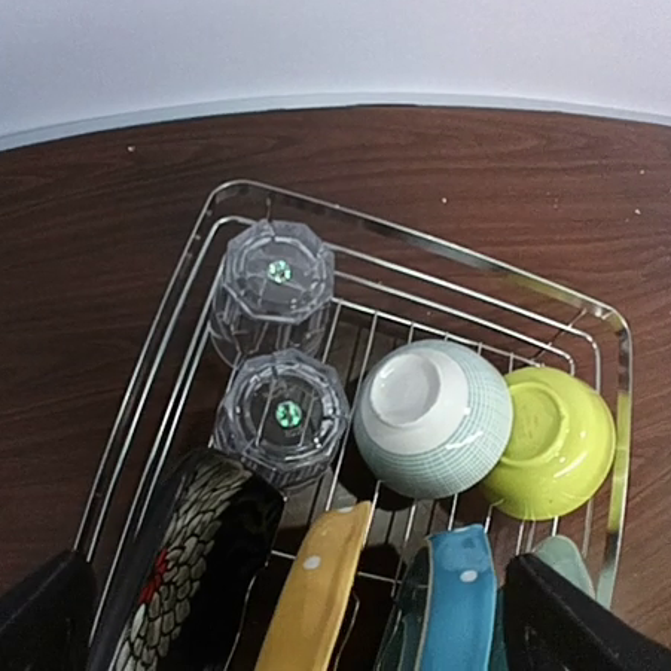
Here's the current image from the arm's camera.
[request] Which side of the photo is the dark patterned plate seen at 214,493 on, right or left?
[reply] left
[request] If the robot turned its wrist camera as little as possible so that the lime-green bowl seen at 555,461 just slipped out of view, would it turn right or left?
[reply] left
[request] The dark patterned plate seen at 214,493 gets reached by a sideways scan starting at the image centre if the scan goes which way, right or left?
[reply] left
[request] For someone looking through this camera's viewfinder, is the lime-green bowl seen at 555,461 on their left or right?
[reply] right
